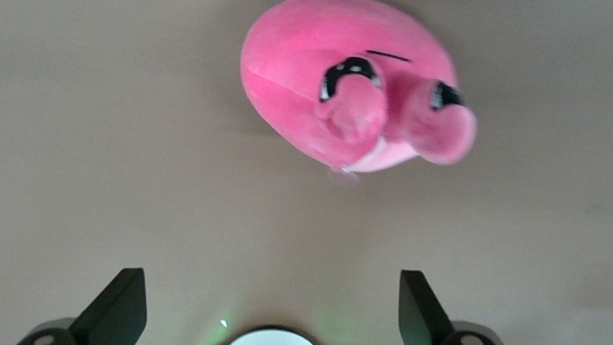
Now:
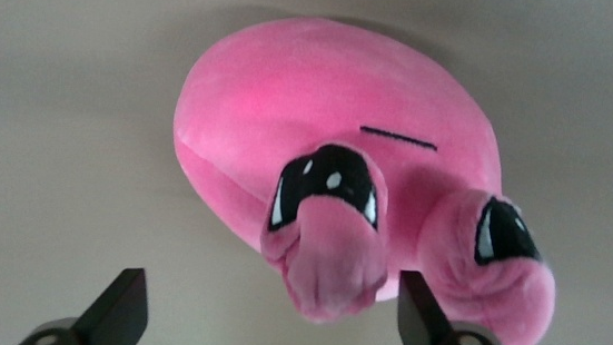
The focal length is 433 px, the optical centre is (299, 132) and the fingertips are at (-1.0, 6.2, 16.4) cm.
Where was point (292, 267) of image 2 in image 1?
[338, 118]
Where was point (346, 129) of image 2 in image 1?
[358, 52]
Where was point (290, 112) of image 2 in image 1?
[324, 45]
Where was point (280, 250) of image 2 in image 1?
[328, 112]
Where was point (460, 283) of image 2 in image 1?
[423, 123]
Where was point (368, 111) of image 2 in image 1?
[370, 41]
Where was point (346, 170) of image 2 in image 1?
[362, 64]
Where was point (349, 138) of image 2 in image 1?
[361, 55]
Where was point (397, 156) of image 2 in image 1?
[388, 66]
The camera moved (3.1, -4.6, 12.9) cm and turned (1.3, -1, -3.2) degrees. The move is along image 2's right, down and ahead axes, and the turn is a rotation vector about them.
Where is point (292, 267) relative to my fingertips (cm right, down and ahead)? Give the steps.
Match in image 1: (338, 118)
Lens distortion: small
Without the rotation = (338, 118) rotated by (-1.3, 1, 3.2) degrees = (346, 130)
Disparity in y = 130 − 267 = -137 px
Pixels from centre = 130 − 132 = -2 px
Depth = (focal length × move down − pixels from centre × move ahead) / disparity = (433 × (-4.6) − (-2) × 12.9) / (-137) = (-1991.8 − (-25.8)) / (-137) = -1966 / (-137) = 14.4 cm
Right of the camera = (x − centre x) × depth / focal length = (292 − 299) × 14.4 / 433 = -0.2 cm
Down from the camera = (y − centre y) × depth / focal length = (267 − 132) × 14.4 / 433 = 4.5 cm
From the fingertips = (right, down, depth) − fingertips = (-0.2, 4.5, 14.4) − (-1.0, 6.2, 16.4) = (0.8, -1.7, -2.0) cm
If I closed now, would that point be between the fingertips? no
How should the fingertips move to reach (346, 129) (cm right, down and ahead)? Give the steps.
Match in image 1: (358, 52)
Lens distortion: small
Without the rotation = (358, 52) rotated by (-1.3, 1, 3.2) degrees = (370, 66)
Disparity in y = 66 − 129 = -63 px
Pixels from centre = 66 − 132 = -66 px
Depth = (focal length × move down − pixels from centre × move ahead) / disparity = (433 × (-4.6) − (-66) × 12.9) / (-63) = (-1991.8 − (-851.4)) / (-63) = -1140.4 / (-63) = 18.1 cm
Right of the camera = (x − centre x) × depth / focal length = (346 − 299) × 18.1 / 433 = 2.0 cm
Down from the camera = (y − centre y) × depth / focal length = (129 − 132) × 18.1 / 433 = -0.1 cm
From the fingertips = (right, down, depth) − fingertips = (2.0, -0.1, 18.1) − (-1.0, 6.2, 16.4) = (3.0, -6.3, 1.7) cm
If I closed now, would that point be between the fingertips? no
